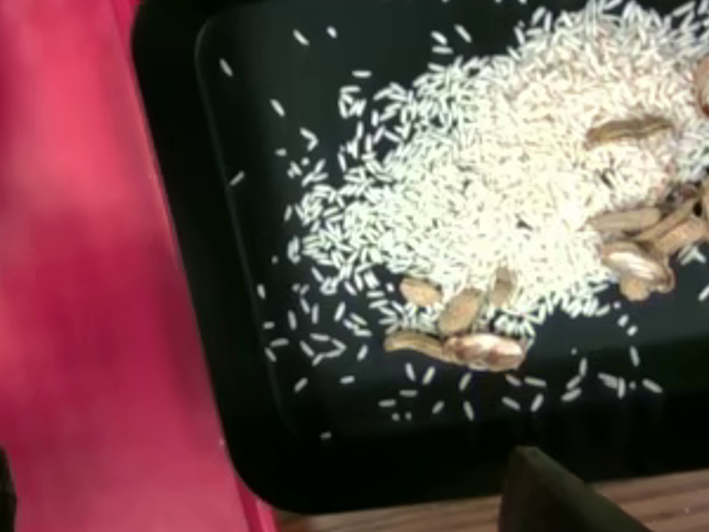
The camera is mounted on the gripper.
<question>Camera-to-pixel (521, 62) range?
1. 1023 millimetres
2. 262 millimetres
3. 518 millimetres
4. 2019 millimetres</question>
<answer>2. 262 millimetres</answer>
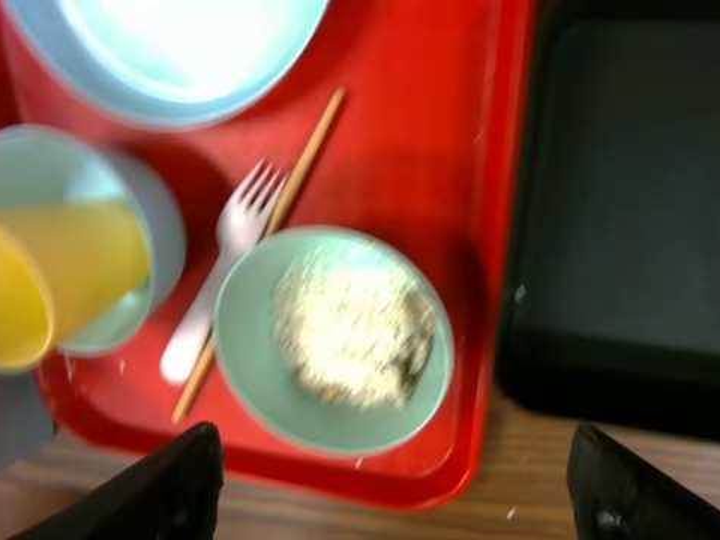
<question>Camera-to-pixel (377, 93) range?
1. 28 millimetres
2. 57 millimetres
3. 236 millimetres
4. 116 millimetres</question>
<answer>3. 236 millimetres</answer>
